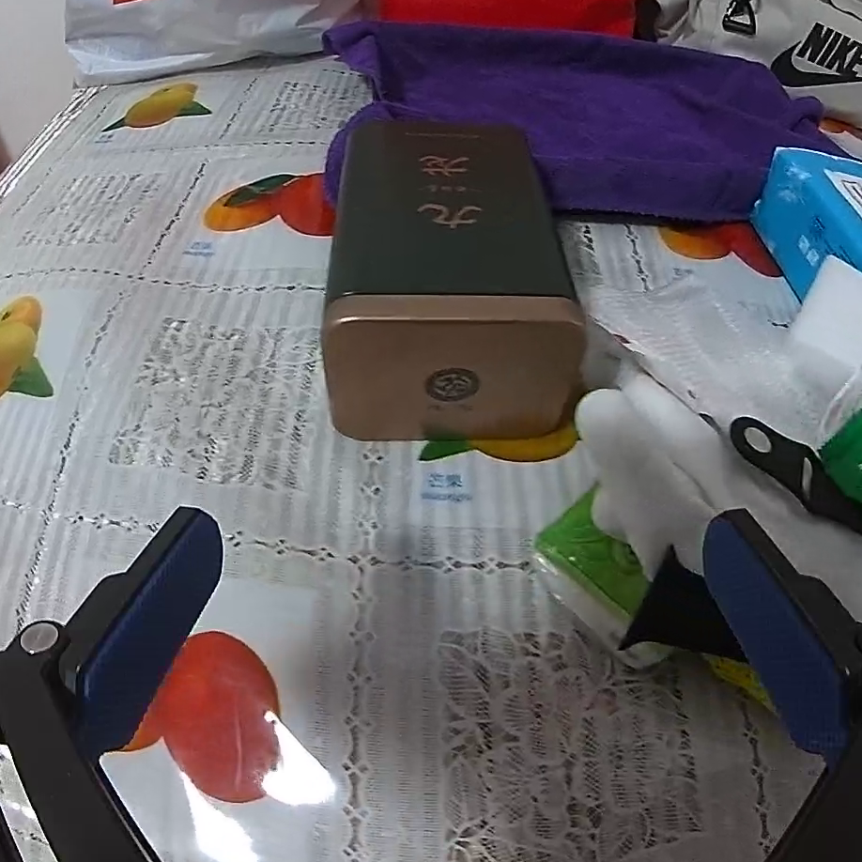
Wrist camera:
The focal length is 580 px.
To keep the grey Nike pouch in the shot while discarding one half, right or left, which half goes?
left
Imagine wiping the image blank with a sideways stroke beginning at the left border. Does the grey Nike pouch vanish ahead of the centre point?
no
